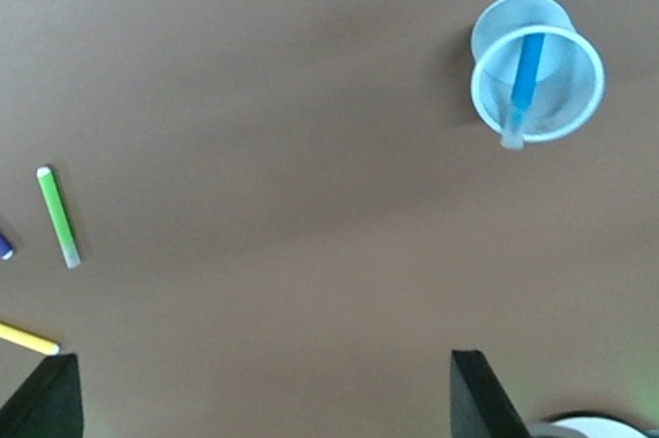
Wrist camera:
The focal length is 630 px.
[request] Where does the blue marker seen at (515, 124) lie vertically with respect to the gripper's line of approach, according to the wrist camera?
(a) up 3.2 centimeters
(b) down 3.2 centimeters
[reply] a
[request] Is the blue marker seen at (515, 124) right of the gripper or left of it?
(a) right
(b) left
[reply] a
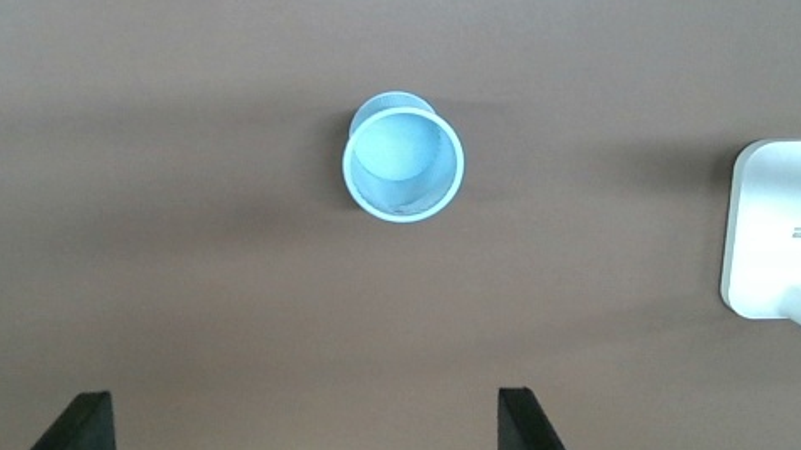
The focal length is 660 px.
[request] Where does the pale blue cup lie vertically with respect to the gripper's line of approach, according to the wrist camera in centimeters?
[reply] Up 1.5 centimeters
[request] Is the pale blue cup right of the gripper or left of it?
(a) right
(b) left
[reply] a
